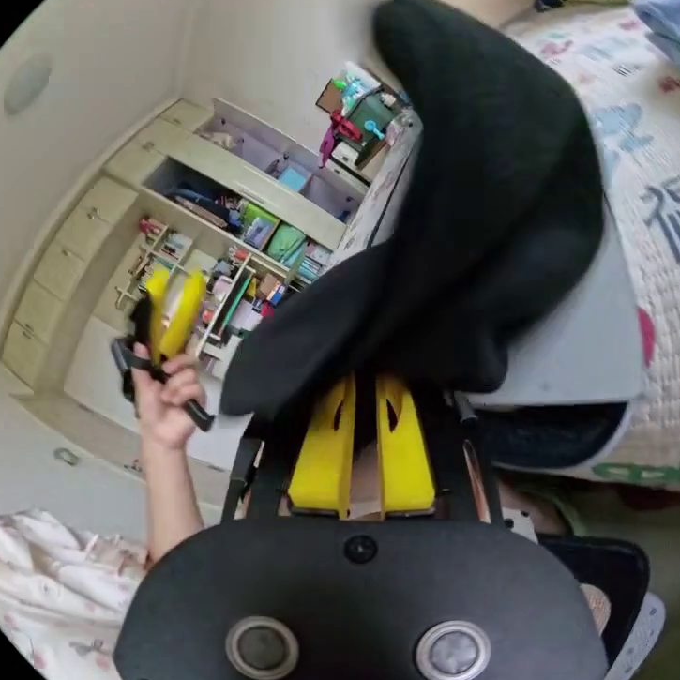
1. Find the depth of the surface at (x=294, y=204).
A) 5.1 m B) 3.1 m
B)
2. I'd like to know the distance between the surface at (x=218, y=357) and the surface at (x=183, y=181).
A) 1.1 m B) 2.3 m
B)
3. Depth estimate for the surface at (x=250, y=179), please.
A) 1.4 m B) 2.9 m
B)
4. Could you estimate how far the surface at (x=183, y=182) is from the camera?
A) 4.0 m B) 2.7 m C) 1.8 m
B)
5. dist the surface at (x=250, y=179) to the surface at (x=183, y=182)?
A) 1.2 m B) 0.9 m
B)
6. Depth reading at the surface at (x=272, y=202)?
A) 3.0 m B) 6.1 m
A)
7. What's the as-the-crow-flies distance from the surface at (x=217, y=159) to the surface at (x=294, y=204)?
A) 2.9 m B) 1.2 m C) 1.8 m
B)
